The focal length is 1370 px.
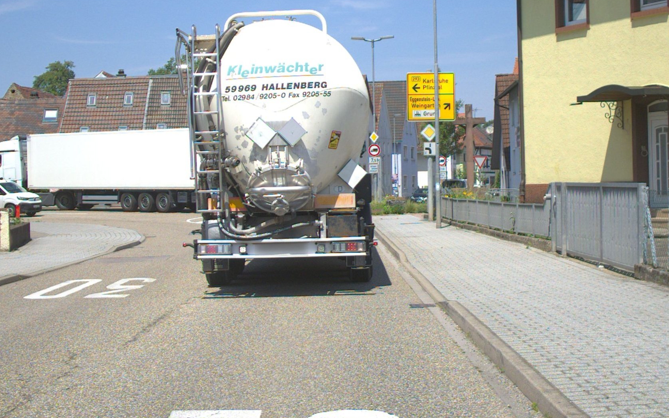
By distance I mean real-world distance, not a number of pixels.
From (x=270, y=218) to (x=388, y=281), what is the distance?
6.71ft

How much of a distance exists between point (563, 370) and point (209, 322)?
20.3ft

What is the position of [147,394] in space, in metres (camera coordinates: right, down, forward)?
(-1.36, 1.34, 9.97)

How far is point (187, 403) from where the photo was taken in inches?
377

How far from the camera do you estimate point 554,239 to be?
26203 millimetres

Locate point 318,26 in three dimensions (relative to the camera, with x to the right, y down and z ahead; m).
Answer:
(-0.22, -2.41, 18.18)

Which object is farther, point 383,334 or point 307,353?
point 383,334

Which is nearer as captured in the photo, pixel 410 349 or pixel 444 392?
pixel 444 392

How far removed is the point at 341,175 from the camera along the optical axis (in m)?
18.4

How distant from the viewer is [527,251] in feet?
82.6

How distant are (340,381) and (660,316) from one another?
435 centimetres

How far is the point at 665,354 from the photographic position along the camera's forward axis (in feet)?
35.0

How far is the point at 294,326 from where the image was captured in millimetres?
14822

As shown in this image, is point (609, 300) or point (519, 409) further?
point (609, 300)

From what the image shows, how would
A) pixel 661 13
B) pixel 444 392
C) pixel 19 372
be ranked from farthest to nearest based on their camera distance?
pixel 661 13 > pixel 19 372 > pixel 444 392

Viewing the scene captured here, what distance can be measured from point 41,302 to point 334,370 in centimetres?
837

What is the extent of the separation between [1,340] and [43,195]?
2101 inches

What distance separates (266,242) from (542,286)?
372 centimetres

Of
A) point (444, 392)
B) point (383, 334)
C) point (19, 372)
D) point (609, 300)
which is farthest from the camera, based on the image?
point (609, 300)

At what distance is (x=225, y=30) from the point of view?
18.2 meters

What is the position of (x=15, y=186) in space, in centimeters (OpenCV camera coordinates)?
(-1539, -108, 6608)

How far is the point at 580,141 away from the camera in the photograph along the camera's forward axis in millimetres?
32566

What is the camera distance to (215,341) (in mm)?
13501
